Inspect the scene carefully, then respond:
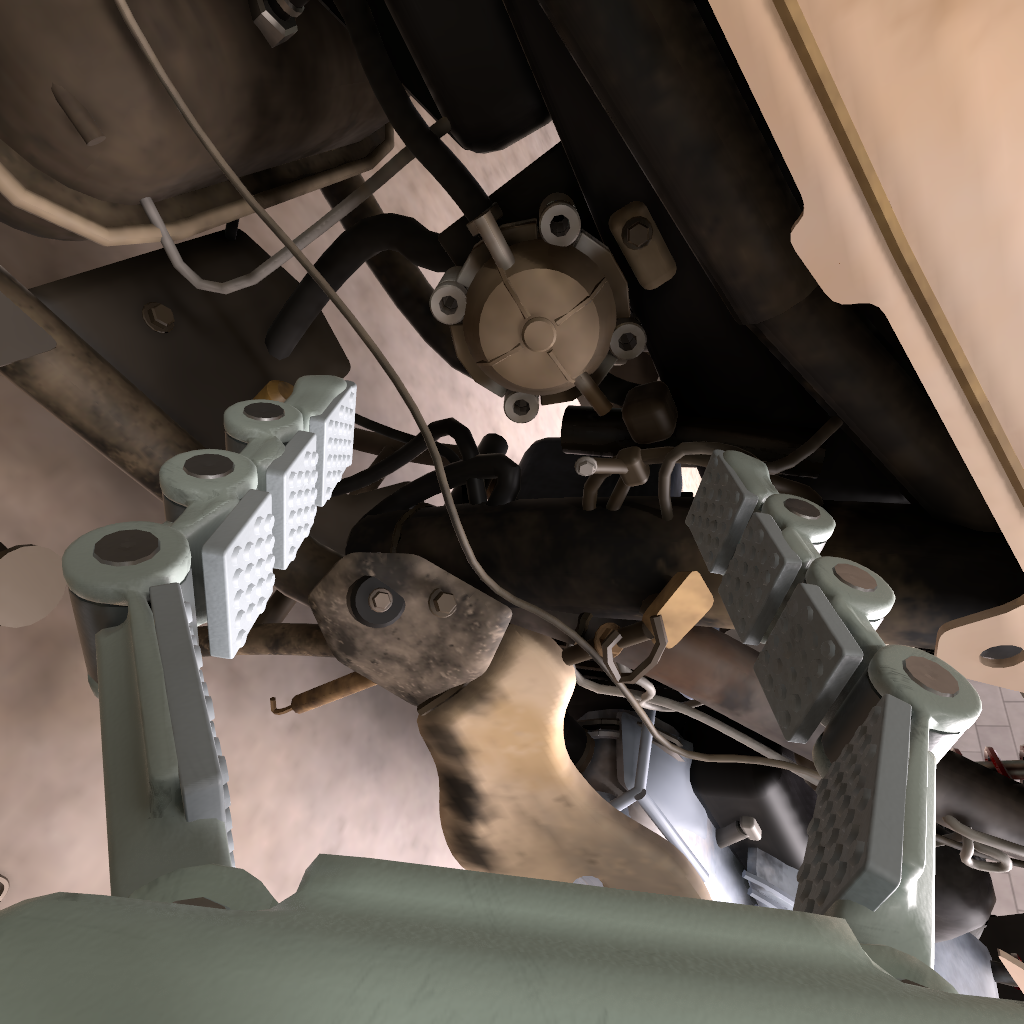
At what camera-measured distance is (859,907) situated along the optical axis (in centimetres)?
6.8

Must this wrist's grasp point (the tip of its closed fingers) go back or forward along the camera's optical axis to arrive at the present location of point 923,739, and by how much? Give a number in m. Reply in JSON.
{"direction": "back", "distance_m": 0.066}

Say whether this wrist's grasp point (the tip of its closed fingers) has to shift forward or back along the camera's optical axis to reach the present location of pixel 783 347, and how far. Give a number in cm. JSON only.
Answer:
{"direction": "forward", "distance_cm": 5.2}

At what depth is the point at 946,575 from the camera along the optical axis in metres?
0.209

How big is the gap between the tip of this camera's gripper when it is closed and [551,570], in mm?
114

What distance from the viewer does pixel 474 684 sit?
30.0 centimetres

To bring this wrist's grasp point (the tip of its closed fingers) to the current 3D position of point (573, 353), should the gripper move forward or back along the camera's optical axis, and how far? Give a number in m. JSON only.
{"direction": "forward", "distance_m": 0.070}

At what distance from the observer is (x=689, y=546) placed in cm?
23.6

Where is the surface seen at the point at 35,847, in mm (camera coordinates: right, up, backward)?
(-320, -226, -419)

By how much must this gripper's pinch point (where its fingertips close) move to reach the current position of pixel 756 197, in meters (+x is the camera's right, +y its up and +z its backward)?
(0.064, 0.080, -0.026)

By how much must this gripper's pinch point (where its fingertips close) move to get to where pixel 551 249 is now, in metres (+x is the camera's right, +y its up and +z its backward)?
(0.009, 0.080, -0.062)

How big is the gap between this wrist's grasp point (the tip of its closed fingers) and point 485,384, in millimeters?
103

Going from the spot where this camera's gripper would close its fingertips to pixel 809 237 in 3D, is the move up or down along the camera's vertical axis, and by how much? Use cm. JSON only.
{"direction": "up", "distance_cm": 5.3}

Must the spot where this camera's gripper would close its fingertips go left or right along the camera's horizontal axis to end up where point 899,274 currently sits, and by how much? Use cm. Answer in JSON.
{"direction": "right", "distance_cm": 8.0}

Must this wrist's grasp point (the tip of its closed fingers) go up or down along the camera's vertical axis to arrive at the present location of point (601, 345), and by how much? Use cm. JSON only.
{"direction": "up", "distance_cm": 5.1}

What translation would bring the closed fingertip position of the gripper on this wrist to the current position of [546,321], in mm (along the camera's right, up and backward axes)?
(7, 56, -62)

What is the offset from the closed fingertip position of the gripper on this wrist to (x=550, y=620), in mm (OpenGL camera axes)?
(11, -51, -94)

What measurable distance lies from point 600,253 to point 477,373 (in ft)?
0.203

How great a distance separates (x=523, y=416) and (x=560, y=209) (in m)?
0.075

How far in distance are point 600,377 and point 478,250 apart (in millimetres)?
64
